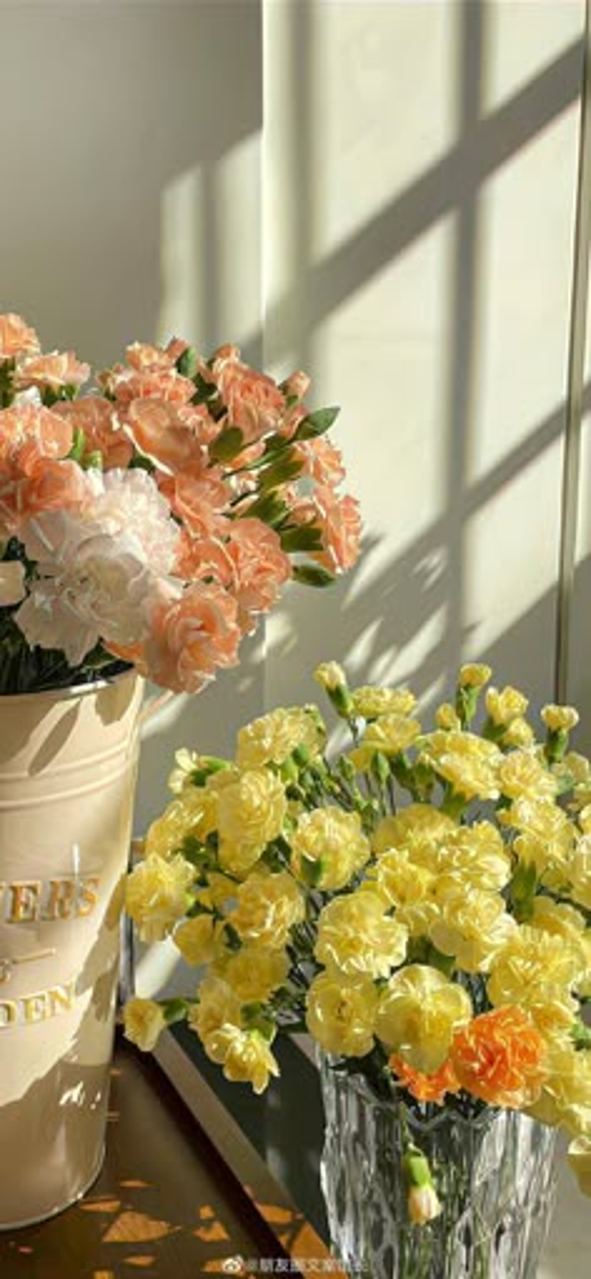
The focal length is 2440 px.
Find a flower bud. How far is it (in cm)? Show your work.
Position in the image: (419, 1187)
Endpoints: (411, 1147), (424, 1225)
Size in the image = sqrt((424 - 411)**2 + (1225 - 1147)**2) = 79 px
Real size ~ 3.9 cm
Depth = focal length * real size / size in the image = 2440 * 3.9 / 79 = 120.5 cm
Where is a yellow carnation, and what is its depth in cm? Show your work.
Position in the image: (421, 1014)
Endpoints: (419, 1070), (424, 967)
Size in the image = sqrt((424 - 419)**2 + (1070 - 967)**2) = 103 px
Real size ~ 5.1 cm
Depth = focal length * real size / size in the image = 2440 * 5.1 / 103 = 120.8 cm
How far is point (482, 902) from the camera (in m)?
1.221
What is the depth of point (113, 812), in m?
1.374
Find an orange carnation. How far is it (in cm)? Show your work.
Position in the image: (499, 1057)
Endpoints: (482, 1014), (522, 1105)
Size in the image = sqrt((522 - 482)**2 + (1105 - 1014)**2) = 99 px
Real size ~ 4.8 cm
Depth = focal length * real size / size in the image = 2440 * 4.8 / 99 = 118.3 cm
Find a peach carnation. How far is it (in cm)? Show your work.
Position in the image: (191, 639)
Endpoints: (164, 684), (224, 591)
Size in the image = sqrt((224 - 164)**2 + (684 - 591)**2) = 111 px
Real size ~ 5.6 cm
Depth = focal length * real size / size in the image = 2440 * 5.6 / 111 = 123.1 cm
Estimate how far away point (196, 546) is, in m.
1.290
